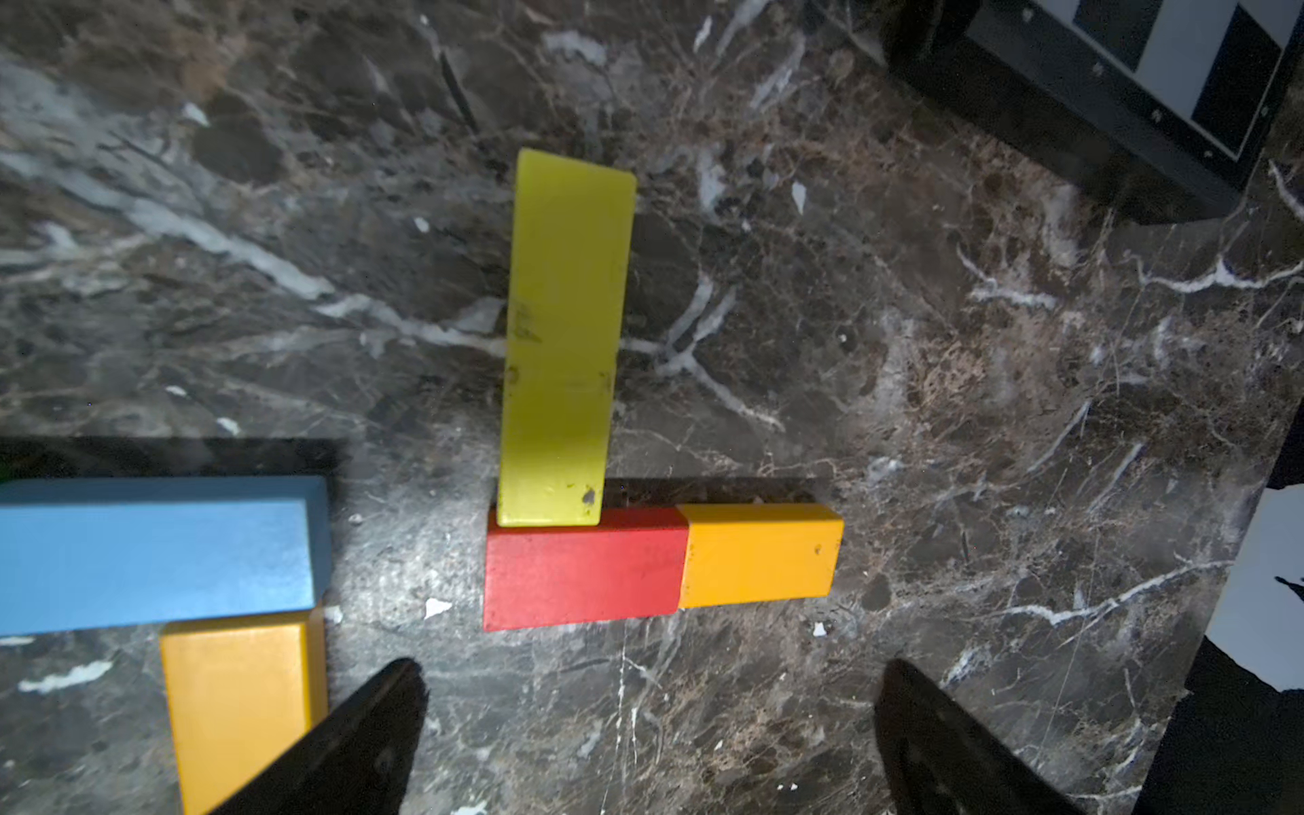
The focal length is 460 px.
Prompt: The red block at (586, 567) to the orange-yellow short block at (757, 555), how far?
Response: Around 5.9 centimetres, point to point.

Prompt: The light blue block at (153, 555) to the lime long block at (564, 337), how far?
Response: Around 10.5 centimetres, point to point.

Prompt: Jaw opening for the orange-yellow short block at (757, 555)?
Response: Maybe 3.2 centimetres.

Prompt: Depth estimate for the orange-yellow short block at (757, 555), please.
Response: About 15.7 centimetres from the camera.

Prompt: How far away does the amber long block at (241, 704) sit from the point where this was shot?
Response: Around 11.7 centimetres.

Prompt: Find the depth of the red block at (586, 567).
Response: Approximately 13.8 centimetres.

